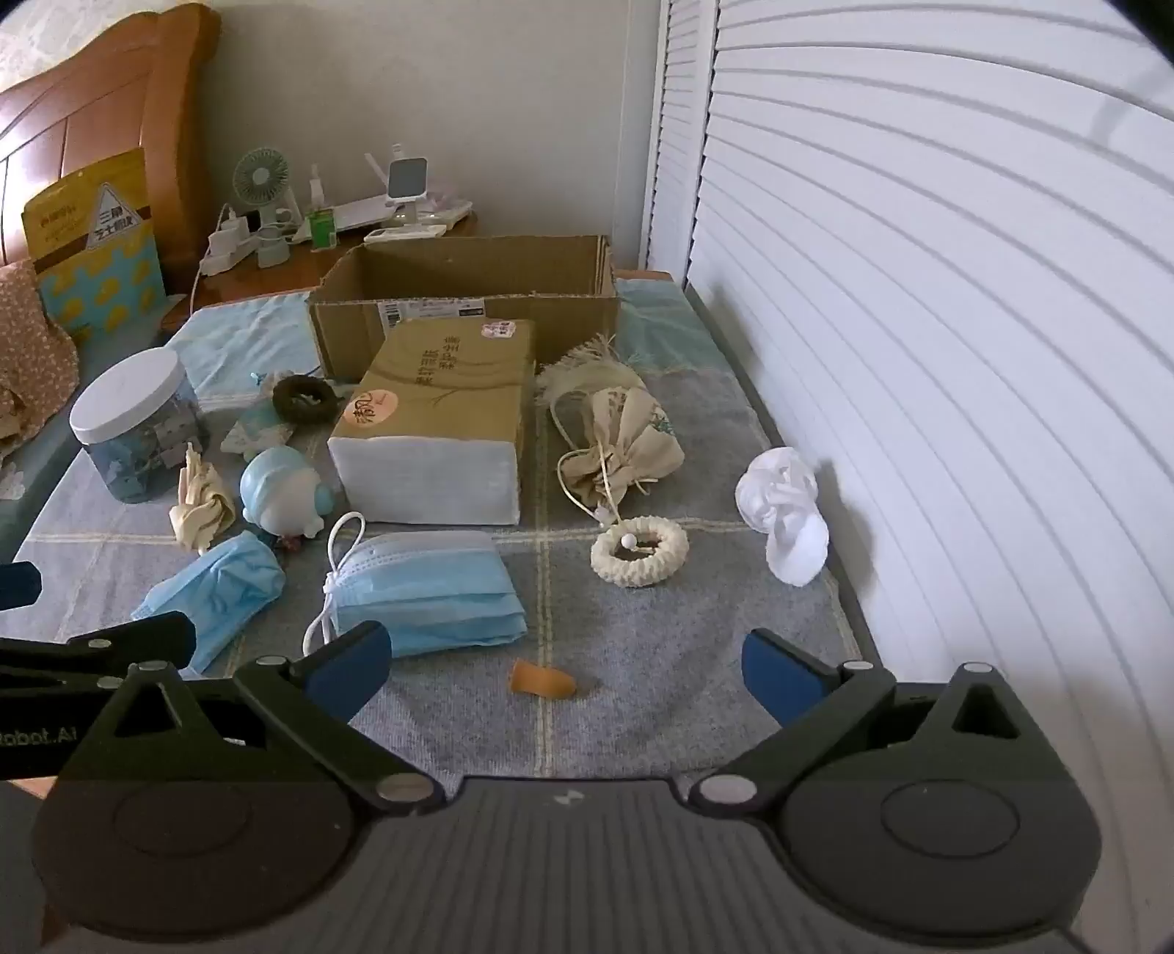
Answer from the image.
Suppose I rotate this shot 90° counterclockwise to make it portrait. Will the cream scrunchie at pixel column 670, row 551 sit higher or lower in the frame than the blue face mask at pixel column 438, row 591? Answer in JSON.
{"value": "higher"}
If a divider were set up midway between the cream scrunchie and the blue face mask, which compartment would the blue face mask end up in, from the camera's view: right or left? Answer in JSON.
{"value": "left"}
